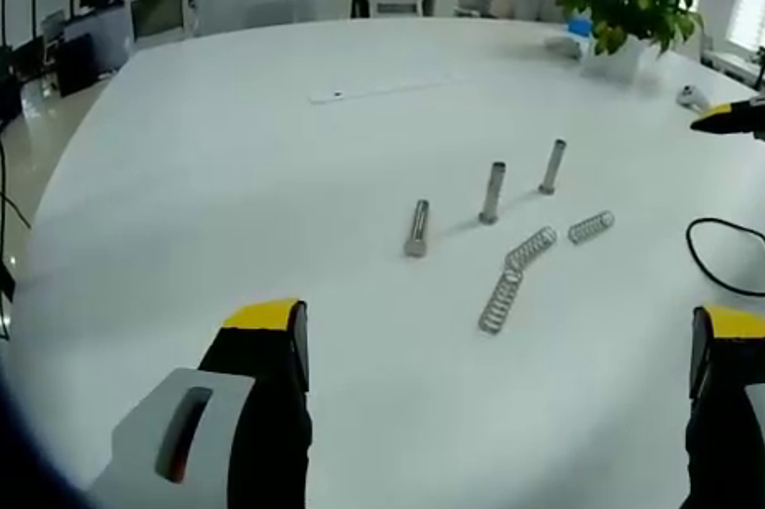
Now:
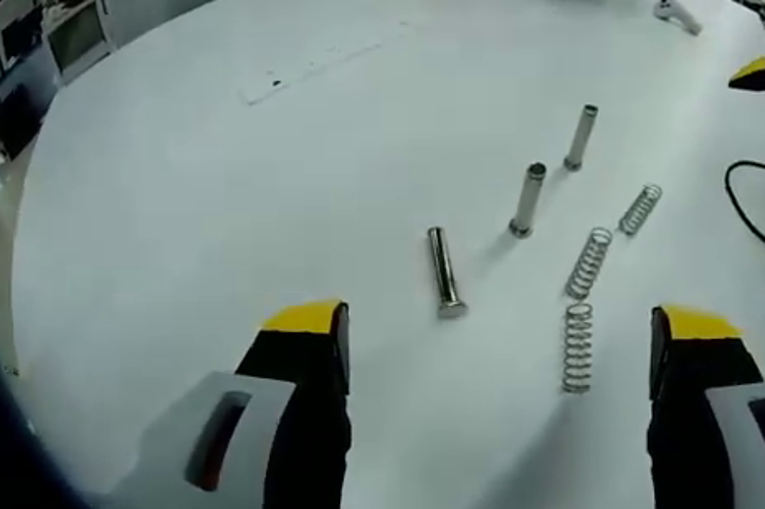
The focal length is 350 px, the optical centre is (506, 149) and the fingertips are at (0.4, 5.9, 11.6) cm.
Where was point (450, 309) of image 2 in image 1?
[414, 245]
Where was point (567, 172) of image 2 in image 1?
[540, 195]
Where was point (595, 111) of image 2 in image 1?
[564, 145]
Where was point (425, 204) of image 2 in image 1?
[422, 191]
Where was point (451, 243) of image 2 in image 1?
[431, 213]
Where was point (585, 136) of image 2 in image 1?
[556, 165]
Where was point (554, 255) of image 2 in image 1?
[507, 240]
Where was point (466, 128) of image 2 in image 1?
[473, 152]
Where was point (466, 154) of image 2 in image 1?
[465, 167]
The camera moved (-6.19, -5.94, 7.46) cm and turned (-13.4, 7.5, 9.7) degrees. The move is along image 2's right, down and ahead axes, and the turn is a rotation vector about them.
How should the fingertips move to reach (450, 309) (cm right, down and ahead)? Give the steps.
Same point in image 1: (414, 245)
Lens distortion: small
Corrected for the turn = (414, 245) rotated by (13.4, -7.5, -9.7) degrees = (379, 181)
Disparity in y = 181 - 309 = -128 px
Pixels from centre = 181 - 149 = 32 px
Depth = (focal length × move down - pixels from centre × move ahead) / disparity = (350 × (-5.94) - 32 × 7.46) / (-128) = (-2079 - 238.72) / (-128) = -2317.72 / (-128) = 18.1 cm
Right of the camera ≈ -3.2 cm
Down from the camera ≈ 9.0 cm
From the fingertips = (right, down, depth) - fingertips = (-3.2, 9.0, 18.1) - (0.4, 5.9, 11.6) = (-3.6, 3.1, 6.5) cm
Is that point where the fingertips would close? no
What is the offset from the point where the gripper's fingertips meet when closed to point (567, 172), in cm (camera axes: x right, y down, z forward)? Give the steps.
Same point in image 1: (540, 195)
Lens distortion: small
Corrected for the turn = (540, 195) rotated by (13.4, -7.5, -9.7) degrees = (494, 111)
Disparity in x = 494 - 567 = -73 px
Pixels from centre = 494 - 506 = -12 px
Depth = (focal length × move right - pixels from centre × move ahead) / disparity = (350 × (-6.19) - (-12) × 7.46) / (-73) = (-2166.5 - (-89.52)) / (-73) = -2076.98 / (-73) = 28.5 cm
Right of the camera = (x - centre x) × depth / focal length = (567 - 506) × 28.5 / 350 = 5.0 cm
Down from the camera = (y - centre y) × depth / focal length = (172 - 149) × 28.5 / 350 = 1.9 cm
From the fingertips = (right, down, depth) - fingertips = (5.0, 1.9, 28.5) - (0.4, 5.9, 11.6) = (4.6, -4.0, 16.9) cm
Is that point where the fingertips would close? no
